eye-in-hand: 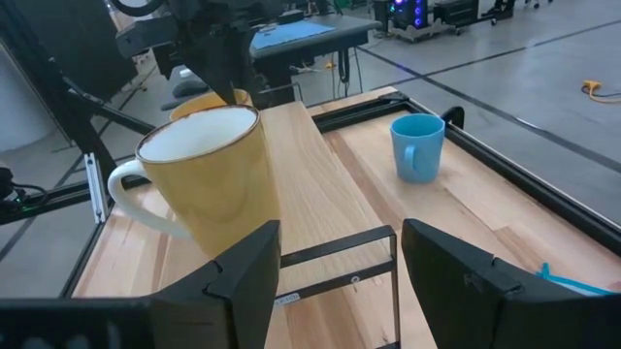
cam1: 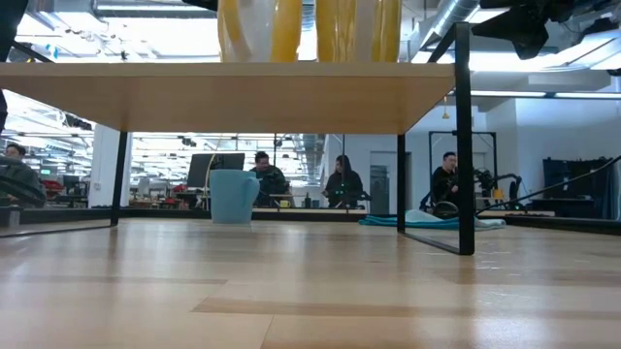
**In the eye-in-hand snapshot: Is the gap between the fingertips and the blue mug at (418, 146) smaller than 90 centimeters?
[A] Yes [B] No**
A

